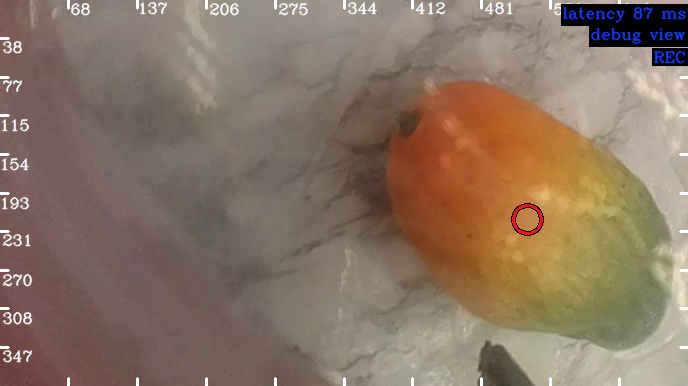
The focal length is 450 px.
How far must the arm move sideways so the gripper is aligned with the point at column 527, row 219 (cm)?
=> 3.1 cm to the right
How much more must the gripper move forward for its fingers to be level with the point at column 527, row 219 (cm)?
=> 1.8 cm
